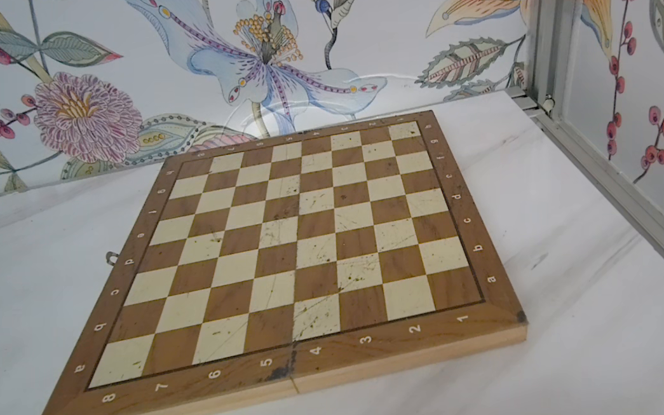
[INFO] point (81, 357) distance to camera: 0.255 m
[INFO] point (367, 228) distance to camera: 0.284 m
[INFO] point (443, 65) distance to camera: 0.470 m
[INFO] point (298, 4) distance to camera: 0.440 m
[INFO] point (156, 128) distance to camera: 0.486 m
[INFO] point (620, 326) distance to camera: 0.197 m
